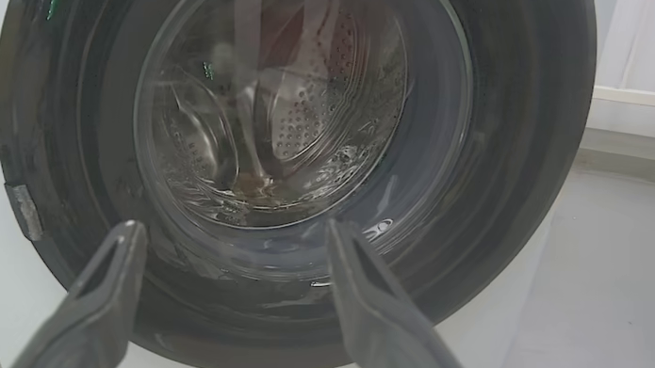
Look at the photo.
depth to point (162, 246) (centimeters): 41
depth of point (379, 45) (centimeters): 46
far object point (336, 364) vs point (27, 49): point (336, 364)
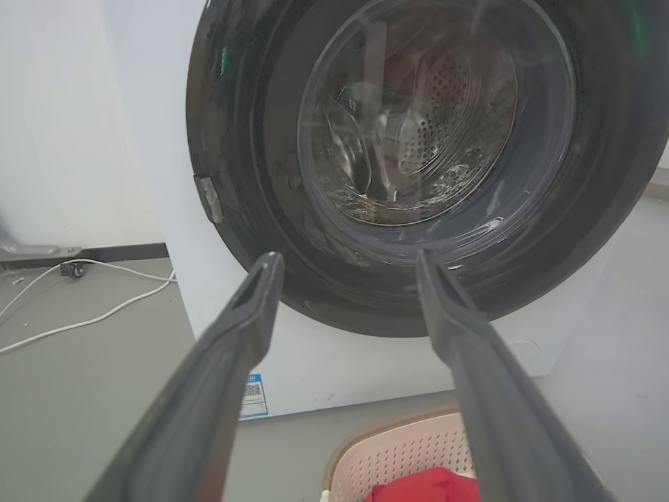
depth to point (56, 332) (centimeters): 87
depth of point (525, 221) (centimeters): 42
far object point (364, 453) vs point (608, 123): point (364, 453)
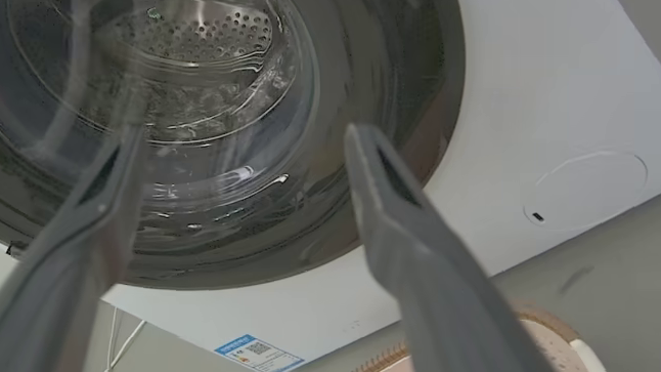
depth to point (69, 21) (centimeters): 40
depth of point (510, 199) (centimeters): 56
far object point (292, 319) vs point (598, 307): point (292, 319)
